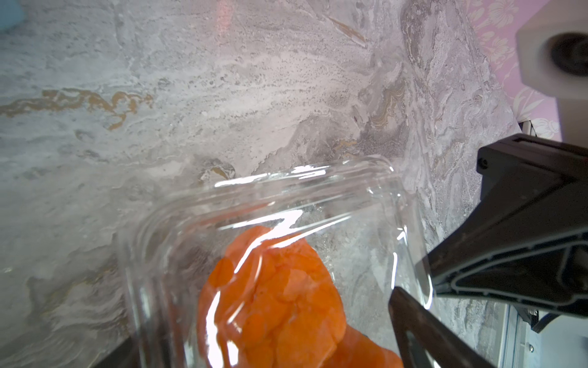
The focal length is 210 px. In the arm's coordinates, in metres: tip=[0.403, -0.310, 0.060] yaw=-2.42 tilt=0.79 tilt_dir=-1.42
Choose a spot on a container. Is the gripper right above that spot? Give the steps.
Container: pixel (341, 205)
Spot straight below the gripper: (258, 274)
Error right in the picture: about 0.075 m
Error up in the picture: about 0.044 m
Picture right, in the arm's axes = (cos(yaw), sin(yaw)) = (cos(-2.42), sin(-2.42)) = (-0.751, -0.661)
Picture up, in the arm's axes = (-sin(yaw), cos(yaw)) = (0.661, -0.751)
Move = error right * picture right + error up * picture up = 0.075 * (-0.751, -0.661) + 0.044 * (0.661, -0.751) = (-0.027, -0.083) m
New position = tip + move = (0.403, -0.310) + (-0.027, -0.083) = (0.376, -0.393) m
Distance to move = sqrt((-0.027)^2 + (-0.083)^2) = 0.087 m
Lined up (within 0.02 m)? 0.087 >= 0.02, so no
